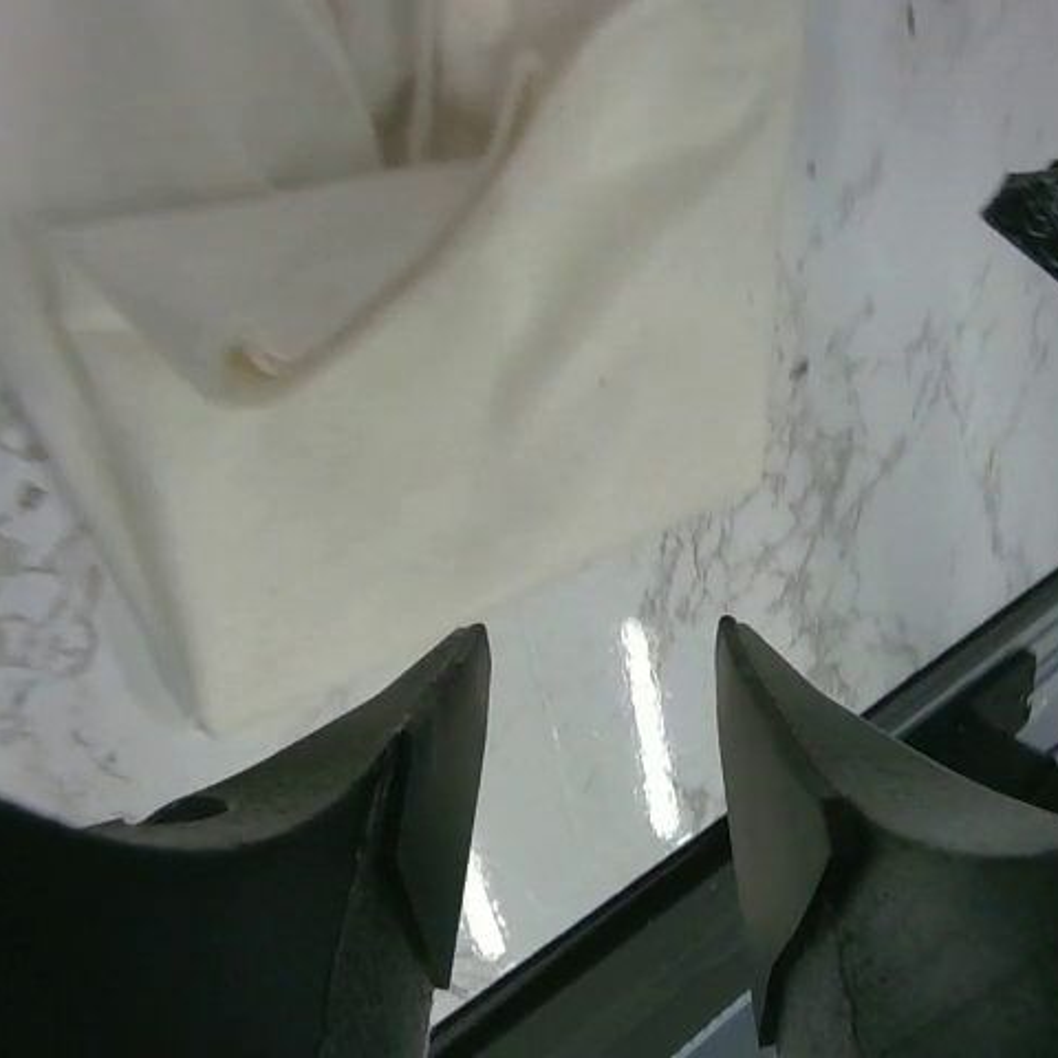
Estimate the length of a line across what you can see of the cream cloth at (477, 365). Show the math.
Physical span: about 24.1 cm
Edge pixels: (3, 365), (768, 365)
Apparent span = 768 - 3 = 765 px
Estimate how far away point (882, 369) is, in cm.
42.3
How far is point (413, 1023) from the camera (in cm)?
9.4
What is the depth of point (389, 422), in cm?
25.8
